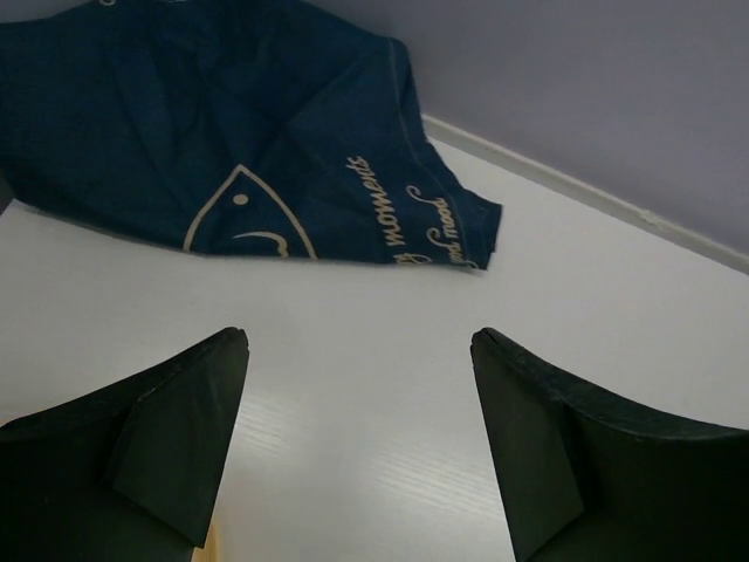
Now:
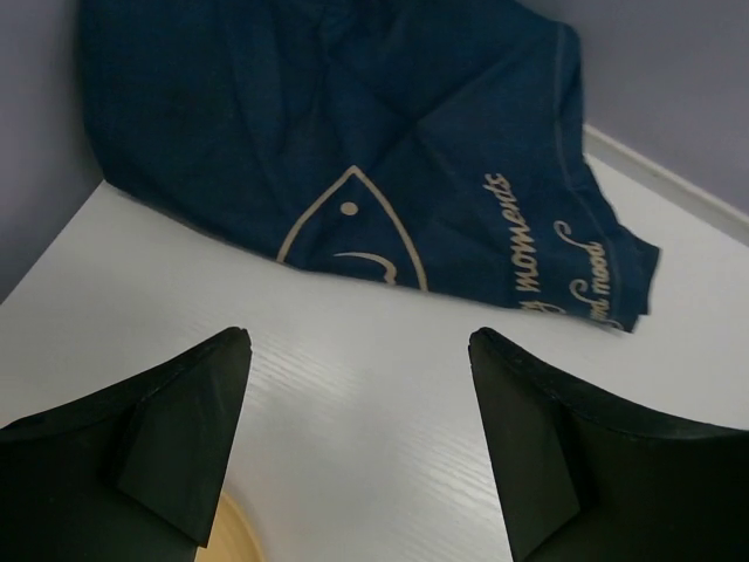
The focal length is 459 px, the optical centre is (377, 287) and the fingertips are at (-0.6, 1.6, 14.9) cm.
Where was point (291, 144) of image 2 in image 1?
[183, 152]
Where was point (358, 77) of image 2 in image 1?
[234, 94]
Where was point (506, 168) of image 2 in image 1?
[364, 151]
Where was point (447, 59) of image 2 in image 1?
[304, 73]
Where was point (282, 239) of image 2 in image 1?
[186, 230]
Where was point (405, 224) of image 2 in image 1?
[288, 204]
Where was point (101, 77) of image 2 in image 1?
[3, 106]
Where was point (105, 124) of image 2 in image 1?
[12, 146]
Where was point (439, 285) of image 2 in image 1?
[325, 251]
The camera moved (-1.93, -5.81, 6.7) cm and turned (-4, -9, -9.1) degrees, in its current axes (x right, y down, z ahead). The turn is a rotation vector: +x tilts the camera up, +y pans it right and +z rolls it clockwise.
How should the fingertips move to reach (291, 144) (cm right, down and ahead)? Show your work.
In image 1: (183, 152)
Lens distortion: small
With the camera's turn undone = (183, 152) rotated by (4, 9, 9.1) degrees = (285, 101)
Parallax in y = 101 - 144 = -43 px
Pixels from centre = 101 - 287 = -186 px
Depth = (focal length * move down - pixels from centre * move ahead) / parallax = (459 * (-5.81) - (-186) * 6.7) / (-43) = (-2666.79 - (-1246.2)) / (-43) = -1420.59 / (-43) = 33.0 cm
Right of the camera = (x - centre x) * depth / focal length = (291 - 377) * 33.0 / 459 = -6.2 cm
Down from the camera = (y - centre y) * depth / focal length = (144 - 287) * 33.0 / 459 = -10.3 cm
Offset = (right, down, depth) - fingertips = (-6.2, -10.3, 33.0) - (-0.6, 1.6, 14.9) = (-5.6, -11.9, 18.1) cm
Would closing now pinch that exact spot? no
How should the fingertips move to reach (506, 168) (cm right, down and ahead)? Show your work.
In image 1: (364, 151)
Lens distortion: small
With the camera's turn undone = (364, 151) rotated by (4, 9, 9.1) degrees = (462, 119)
Parallax in y = 119 - 168 = -49 px
Pixels from centre = 119 - 287 = -168 px
Depth = (focal length * move down - pixels from centre * move ahead) / parallax = (459 * (-5.81) - (-168) * 6.7) / (-49) = (-2666.79 - (-1125.6)) / (-49) = -1541.19 / (-49) = 31.5 cm
Right of the camera = (x - centre x) * depth / focal length = (506 - 377) * 31.5 / 459 = 8.9 cm
Down from the camera = (y - centre y) * depth / focal length = (168 - 287) * 31.5 / 459 = -8.2 cm
Offset = (right, down, depth) - fingertips = (8.9, -8.2, 31.5) - (-0.6, 1.6, 14.9) = (9.5, -9.8, 16.6) cm
Would closing now pinch that exact spot? no
